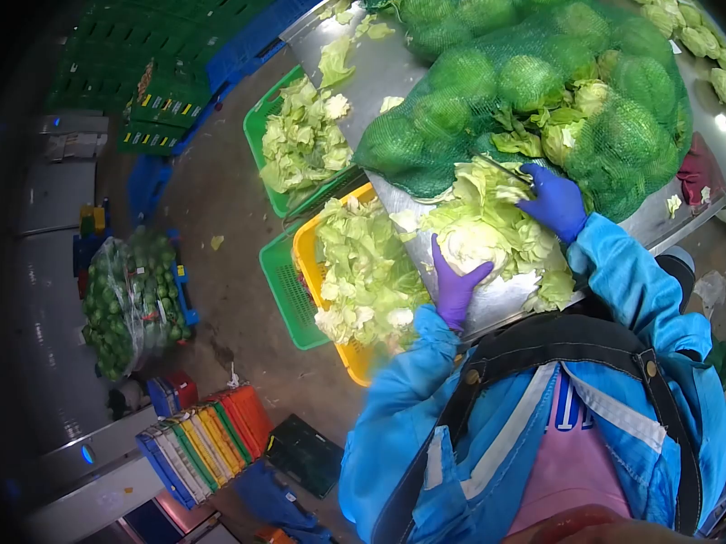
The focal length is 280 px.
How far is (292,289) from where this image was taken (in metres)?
1.40

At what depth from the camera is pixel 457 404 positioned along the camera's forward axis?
0.22 metres

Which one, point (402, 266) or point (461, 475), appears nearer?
point (461, 475)

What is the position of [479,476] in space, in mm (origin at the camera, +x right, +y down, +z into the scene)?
(76, 135, 137)

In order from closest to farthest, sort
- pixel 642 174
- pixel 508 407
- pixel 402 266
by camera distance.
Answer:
pixel 508 407 < pixel 642 174 < pixel 402 266

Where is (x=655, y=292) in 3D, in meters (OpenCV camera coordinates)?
(0.346, 0.016, 0.193)

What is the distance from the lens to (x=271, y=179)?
93.5 cm

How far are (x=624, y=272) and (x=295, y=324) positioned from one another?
1.32 metres

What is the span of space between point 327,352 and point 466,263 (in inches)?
51.61

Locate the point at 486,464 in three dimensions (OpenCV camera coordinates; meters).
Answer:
(0.082, 0.130, 0.144)

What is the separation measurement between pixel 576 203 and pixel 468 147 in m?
0.23

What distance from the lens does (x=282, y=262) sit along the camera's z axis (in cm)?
136.3

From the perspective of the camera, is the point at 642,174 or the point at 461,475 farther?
the point at 642,174

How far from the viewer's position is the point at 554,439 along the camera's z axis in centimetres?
15.2

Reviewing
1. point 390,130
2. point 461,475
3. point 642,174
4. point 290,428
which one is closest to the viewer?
point 461,475

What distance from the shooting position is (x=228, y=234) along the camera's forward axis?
1.77 m

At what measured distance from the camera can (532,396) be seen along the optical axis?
0.585 ft

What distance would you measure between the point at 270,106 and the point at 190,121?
118.5cm

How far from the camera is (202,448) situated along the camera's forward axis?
52.53 inches

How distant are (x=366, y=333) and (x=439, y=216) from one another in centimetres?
51.3

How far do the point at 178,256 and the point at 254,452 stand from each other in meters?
1.71

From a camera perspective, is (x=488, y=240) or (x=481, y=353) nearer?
(x=481, y=353)

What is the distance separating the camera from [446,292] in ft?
1.38
